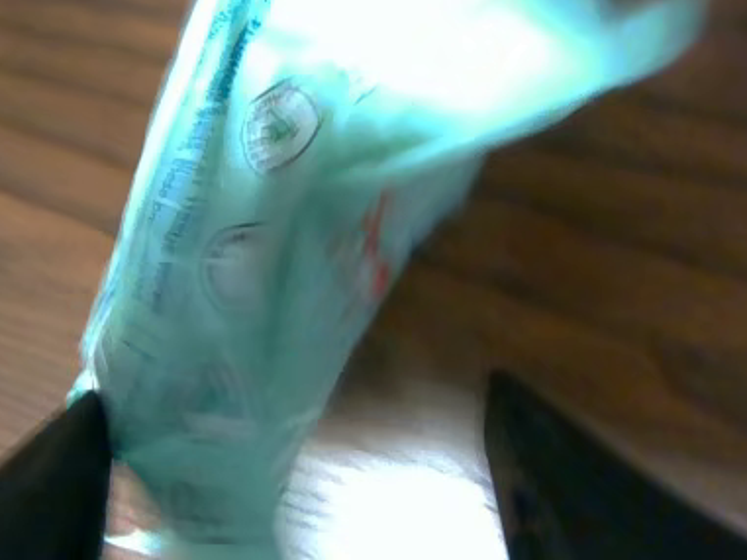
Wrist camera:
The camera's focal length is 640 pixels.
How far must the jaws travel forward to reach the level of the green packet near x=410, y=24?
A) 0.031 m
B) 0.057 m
A

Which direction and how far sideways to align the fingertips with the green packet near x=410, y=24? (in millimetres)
20 mm right.

